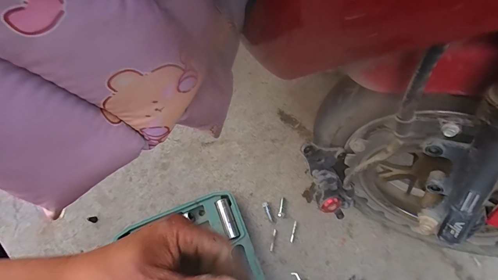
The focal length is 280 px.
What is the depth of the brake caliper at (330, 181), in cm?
47.7
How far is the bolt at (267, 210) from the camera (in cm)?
59.5
